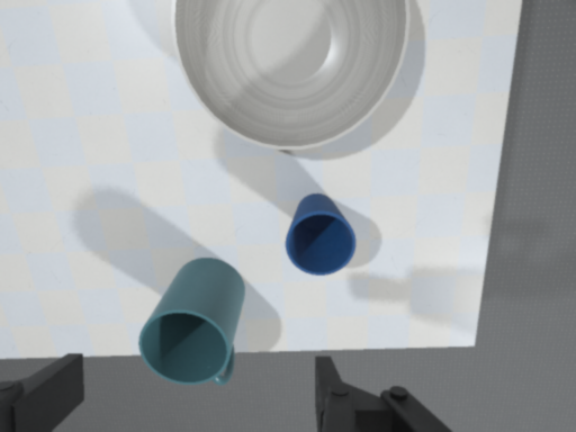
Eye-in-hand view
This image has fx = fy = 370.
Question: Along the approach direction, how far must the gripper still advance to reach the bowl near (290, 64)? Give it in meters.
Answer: 0.262 m.

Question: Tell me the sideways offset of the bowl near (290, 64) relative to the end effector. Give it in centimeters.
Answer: Right 2.6 cm.

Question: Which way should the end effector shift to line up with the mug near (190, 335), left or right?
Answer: Left.

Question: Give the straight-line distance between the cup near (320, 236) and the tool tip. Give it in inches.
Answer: 11.9 in.

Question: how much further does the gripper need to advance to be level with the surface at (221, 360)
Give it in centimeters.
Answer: 25.8 cm.

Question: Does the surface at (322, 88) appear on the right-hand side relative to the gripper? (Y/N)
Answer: Y.

